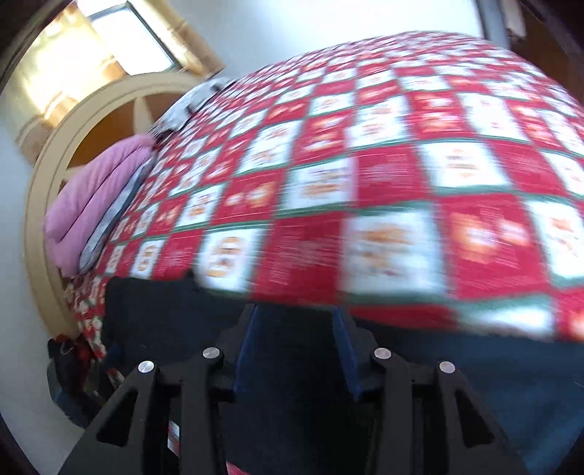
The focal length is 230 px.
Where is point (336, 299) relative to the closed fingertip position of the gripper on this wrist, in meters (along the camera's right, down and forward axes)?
(0.031, 0.001, 0.042)

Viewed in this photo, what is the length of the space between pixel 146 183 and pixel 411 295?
30.62 inches

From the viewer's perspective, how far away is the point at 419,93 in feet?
0.867

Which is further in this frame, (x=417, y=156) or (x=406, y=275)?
(x=417, y=156)

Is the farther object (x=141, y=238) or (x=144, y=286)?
(x=141, y=238)

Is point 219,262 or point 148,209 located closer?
point 219,262

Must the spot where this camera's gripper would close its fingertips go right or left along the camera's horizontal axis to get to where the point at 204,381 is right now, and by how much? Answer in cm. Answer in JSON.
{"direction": "left", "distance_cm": 3.0}

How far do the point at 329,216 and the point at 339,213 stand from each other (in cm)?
1.1

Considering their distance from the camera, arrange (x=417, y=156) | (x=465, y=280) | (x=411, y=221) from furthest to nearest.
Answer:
(x=417, y=156)
(x=411, y=221)
(x=465, y=280)

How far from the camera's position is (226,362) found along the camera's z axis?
71 millimetres

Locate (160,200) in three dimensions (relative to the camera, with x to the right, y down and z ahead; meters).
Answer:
(-0.302, -0.115, 0.429)

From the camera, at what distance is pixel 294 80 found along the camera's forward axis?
1.764ft

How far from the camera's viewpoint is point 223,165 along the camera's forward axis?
37.4cm

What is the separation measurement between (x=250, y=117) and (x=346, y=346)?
21.27 inches

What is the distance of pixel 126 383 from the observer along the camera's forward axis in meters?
0.050

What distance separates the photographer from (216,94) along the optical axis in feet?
3.156

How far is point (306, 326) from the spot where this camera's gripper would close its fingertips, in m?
0.034

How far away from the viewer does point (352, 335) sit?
89 mm

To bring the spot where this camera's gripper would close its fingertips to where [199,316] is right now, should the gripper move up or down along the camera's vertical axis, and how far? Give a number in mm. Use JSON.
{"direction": "down", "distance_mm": 30}

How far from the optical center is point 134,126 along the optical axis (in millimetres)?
871

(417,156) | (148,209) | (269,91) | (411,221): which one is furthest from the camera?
(269,91)

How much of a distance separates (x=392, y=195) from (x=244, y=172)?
0.224 metres

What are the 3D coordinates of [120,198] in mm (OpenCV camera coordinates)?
(-585, -178, 569)

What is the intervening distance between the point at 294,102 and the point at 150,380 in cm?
52.6

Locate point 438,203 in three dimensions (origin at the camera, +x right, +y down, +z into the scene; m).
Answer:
(0.128, -0.043, 0.168)

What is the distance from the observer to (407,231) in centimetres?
17.2

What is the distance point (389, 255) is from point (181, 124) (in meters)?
1.029
